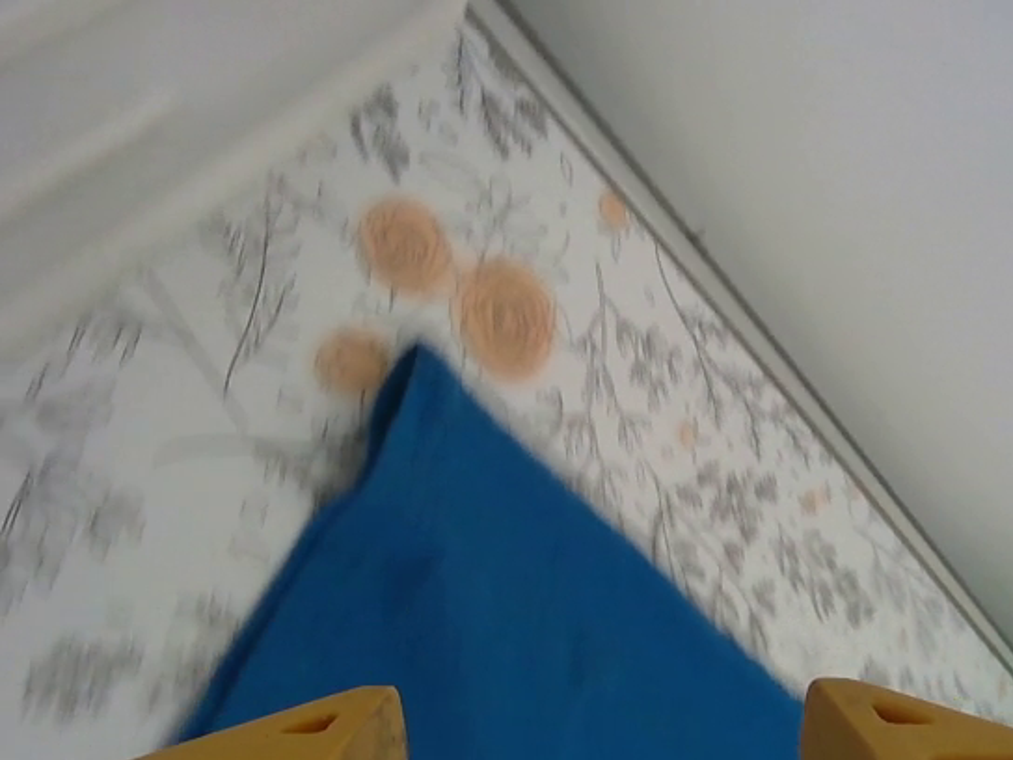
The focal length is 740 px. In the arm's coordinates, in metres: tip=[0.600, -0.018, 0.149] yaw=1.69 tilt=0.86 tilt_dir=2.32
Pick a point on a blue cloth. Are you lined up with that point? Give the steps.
Blue cloth: at (602, 746)
Spot straight below the gripper: (261, 595)
Offset right in the picture ≈ 0.118 m
Offset up in the picture ≈ -0.071 m
Picture right, in the arm's axes = (cos(yaw), sin(yaw)) = (cos(1.69), sin(1.69)) = (-0.119, 0.993)
Picture up, in the arm's axes = (-sin(yaw), cos(yaw)) = (-0.993, -0.119)
Move = offset right × picture right + offset up × picture up = 0.118 × (-0.119, 0.993) + (-0.071) × (-0.993, -0.119) = (0.056, 0.126) m
Goal = tip + move = (0.600, -0.018) + (0.056, 0.126) = (0.656, 0.108) m
Distance to move = √(0.056² + 0.126²) = 0.138 m
Lined up (within 0.02 m)? 0.138 ≥ 0.02, so no
